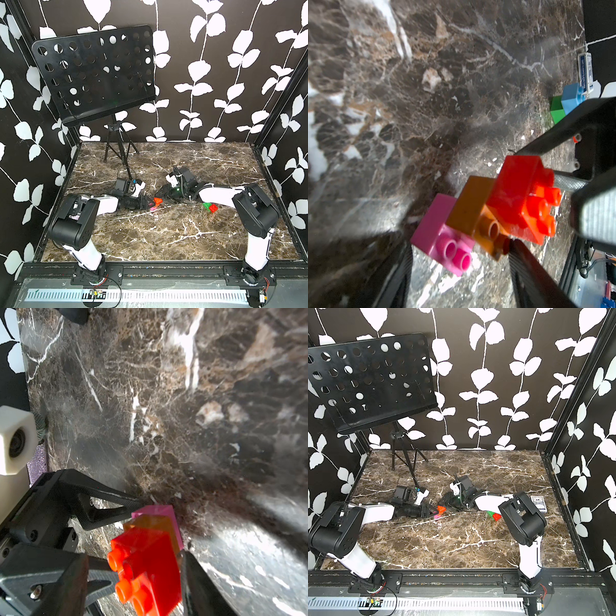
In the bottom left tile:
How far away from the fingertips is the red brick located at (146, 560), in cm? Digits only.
0.9
